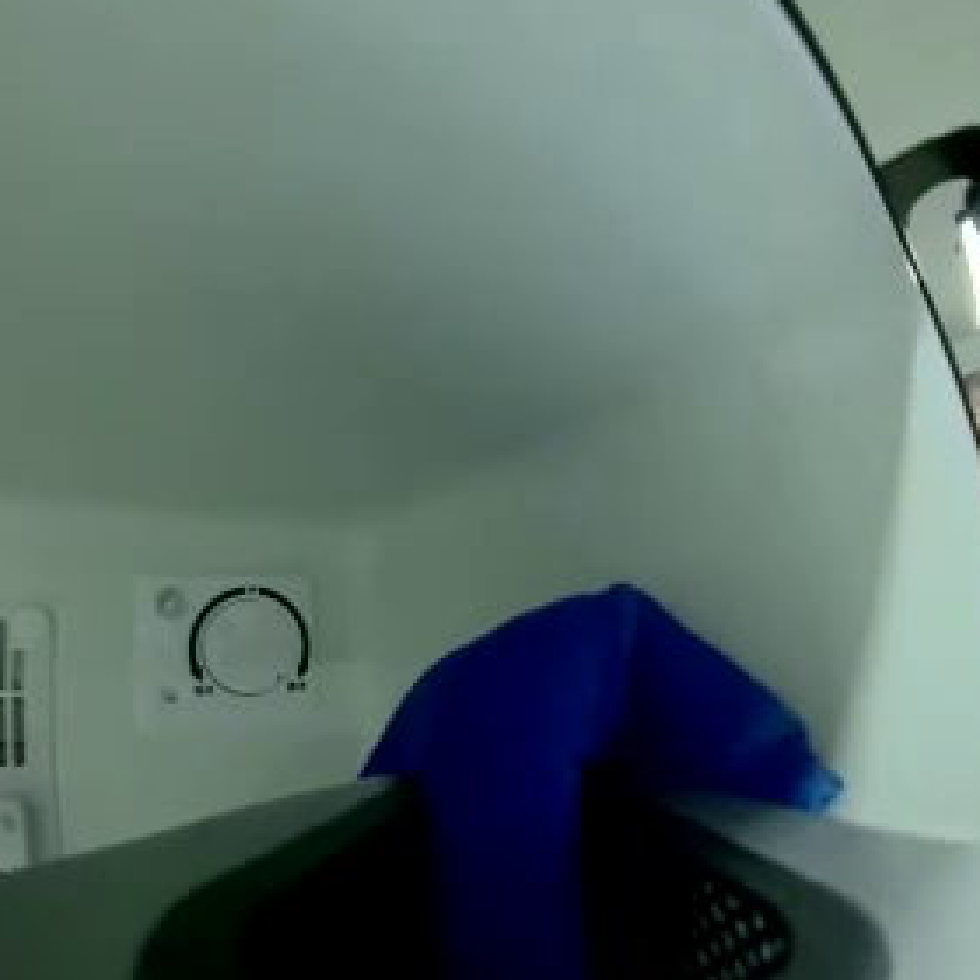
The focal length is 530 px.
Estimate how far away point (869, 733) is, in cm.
8.0
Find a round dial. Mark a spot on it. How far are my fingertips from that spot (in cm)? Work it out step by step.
Where the fingertips would meet: pixel (522, 746), depth ≈ 11.0 cm
Round dial: pixel (246, 642), depth ≈ 18.3 cm
Ahead = object depth − fingertip depth = 18.3 − 11.0 = 7.3 cm
Right of the fingertips ≈ -9.7 cm
Down from the fingertips ≈ -0.2 cm
Distance = √(ahead² + right² + down²) = √(7.3² + (-9.7)² + (-0.2)²) = 12.1 cm
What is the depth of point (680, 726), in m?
0.097
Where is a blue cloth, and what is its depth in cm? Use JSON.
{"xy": [582, 687], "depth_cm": 10.1}
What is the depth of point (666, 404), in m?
0.116
